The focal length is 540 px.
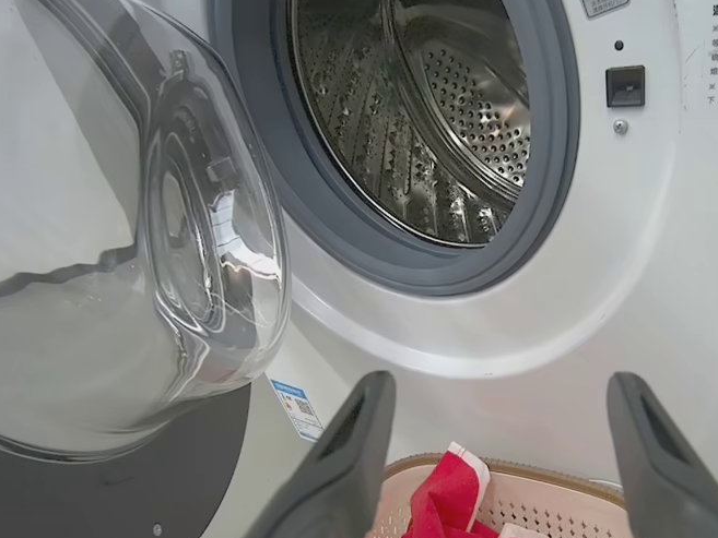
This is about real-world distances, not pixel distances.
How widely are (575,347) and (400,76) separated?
1.954ft

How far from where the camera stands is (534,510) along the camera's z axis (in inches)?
19.57

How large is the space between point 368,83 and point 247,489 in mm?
624

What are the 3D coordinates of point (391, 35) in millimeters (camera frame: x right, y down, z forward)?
(54, -346, 857)

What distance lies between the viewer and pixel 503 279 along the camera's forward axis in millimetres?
457

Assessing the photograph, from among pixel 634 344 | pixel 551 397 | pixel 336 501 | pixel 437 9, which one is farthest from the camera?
pixel 437 9

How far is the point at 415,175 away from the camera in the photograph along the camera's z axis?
2.715 feet

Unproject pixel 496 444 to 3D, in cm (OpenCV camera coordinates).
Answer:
(14.1, 18.4, 53.1)

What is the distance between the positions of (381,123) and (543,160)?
49.4cm

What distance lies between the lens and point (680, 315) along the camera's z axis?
33.3 cm

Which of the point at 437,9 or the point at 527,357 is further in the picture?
the point at 437,9

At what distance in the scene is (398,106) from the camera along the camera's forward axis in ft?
2.844

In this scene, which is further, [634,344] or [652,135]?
[634,344]

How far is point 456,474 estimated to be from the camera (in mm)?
507

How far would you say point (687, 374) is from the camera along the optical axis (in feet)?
1.144

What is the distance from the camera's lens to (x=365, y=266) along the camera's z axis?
1.836ft

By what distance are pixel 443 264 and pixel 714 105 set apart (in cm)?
26.9
